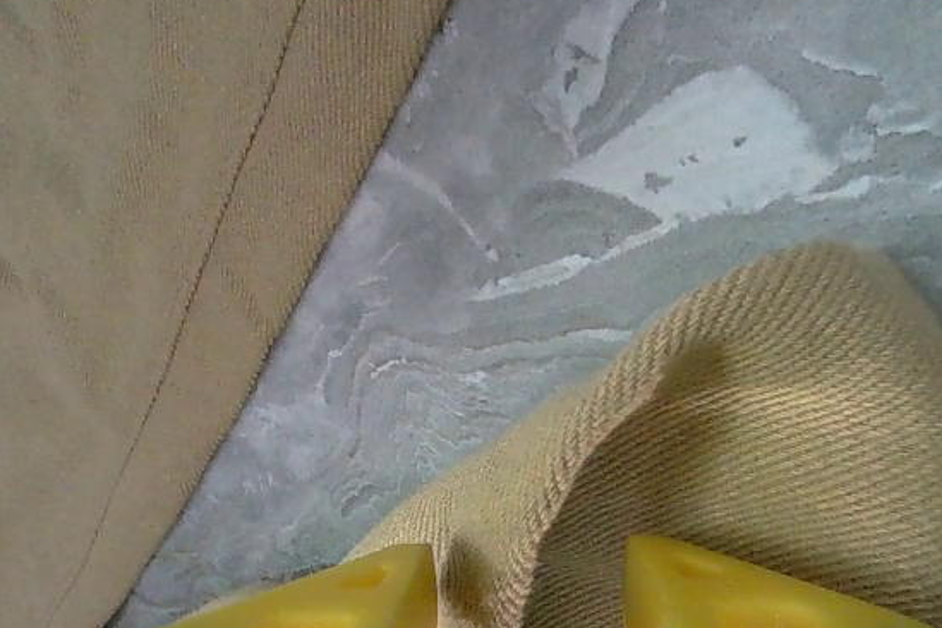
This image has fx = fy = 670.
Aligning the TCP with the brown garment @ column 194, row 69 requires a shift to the left.
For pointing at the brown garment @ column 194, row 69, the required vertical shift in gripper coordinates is up.
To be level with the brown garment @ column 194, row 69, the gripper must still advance 7.9 centimetres.
